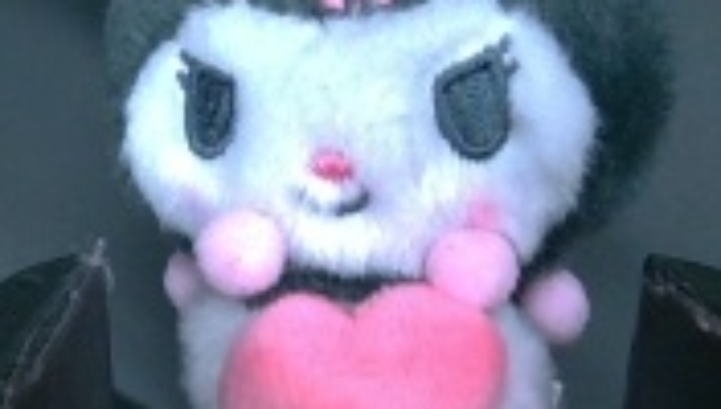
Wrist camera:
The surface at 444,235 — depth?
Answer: 10.7 centimetres
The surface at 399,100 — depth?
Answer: 10.8 centimetres
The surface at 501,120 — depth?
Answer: 10.9 centimetres
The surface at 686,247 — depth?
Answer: 15.3 centimetres
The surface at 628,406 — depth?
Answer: 10.0 centimetres
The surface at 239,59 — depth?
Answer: 11.0 centimetres
